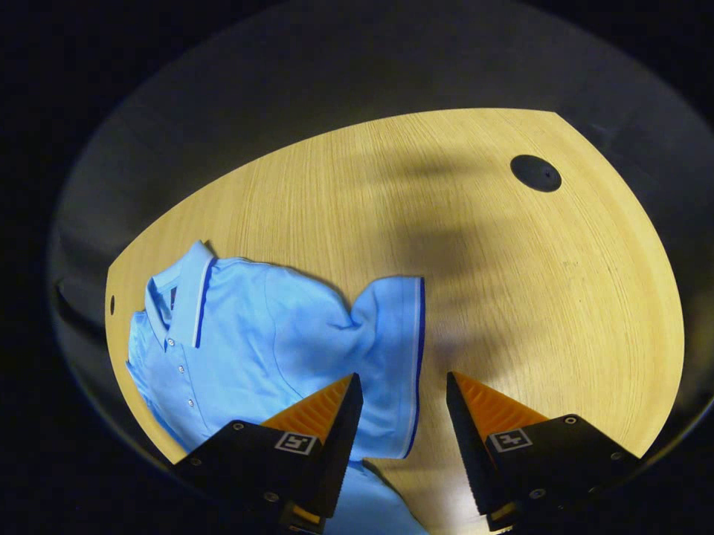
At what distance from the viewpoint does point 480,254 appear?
0.504ft

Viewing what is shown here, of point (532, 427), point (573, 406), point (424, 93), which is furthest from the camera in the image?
point (424, 93)

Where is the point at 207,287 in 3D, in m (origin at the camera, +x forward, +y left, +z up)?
(0.208, 0.154, -0.022)

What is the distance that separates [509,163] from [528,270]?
0.404ft

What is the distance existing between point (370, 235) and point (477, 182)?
0.348 ft

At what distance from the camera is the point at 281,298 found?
174 mm

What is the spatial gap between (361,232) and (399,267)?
45 mm

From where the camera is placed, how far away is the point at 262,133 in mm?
219

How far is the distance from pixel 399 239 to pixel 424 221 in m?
0.025

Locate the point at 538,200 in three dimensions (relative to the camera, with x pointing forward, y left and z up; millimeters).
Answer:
(153, -150, 67)

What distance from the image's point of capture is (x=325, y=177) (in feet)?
0.719

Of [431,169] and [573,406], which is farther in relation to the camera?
[431,169]

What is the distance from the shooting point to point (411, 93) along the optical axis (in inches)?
7.29

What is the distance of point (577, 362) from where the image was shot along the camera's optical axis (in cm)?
10.3

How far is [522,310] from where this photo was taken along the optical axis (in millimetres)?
131

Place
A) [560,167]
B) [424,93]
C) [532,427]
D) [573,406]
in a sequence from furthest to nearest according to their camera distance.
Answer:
[424,93] → [560,167] → [573,406] → [532,427]

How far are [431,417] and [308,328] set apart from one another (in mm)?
112

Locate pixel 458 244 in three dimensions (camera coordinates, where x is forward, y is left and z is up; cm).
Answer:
(16.1, -7.3, 1.9)

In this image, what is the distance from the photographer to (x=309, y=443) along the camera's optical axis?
6.4 cm

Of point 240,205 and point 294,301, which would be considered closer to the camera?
point 294,301

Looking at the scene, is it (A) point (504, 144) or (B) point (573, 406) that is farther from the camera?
(A) point (504, 144)

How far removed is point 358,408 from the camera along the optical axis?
12.3 centimetres

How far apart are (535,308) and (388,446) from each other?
6.01 inches
